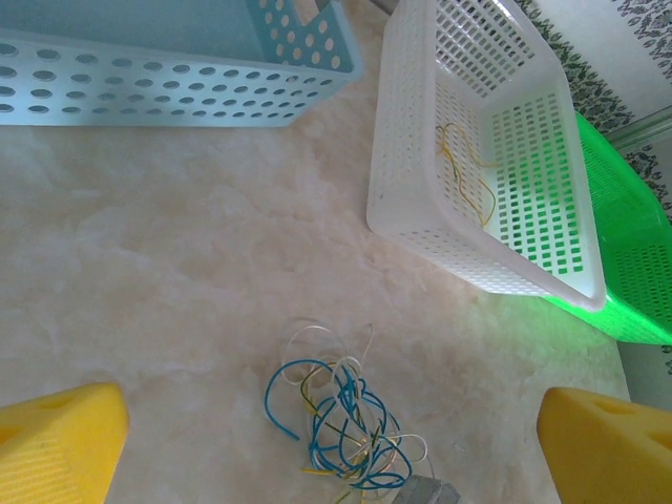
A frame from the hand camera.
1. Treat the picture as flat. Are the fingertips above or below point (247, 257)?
Below.
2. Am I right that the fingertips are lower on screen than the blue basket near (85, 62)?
Yes.
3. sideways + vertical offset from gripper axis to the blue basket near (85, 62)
0.112 m to the left, then 0.069 m up.
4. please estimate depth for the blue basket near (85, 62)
Approximately 0.185 m.
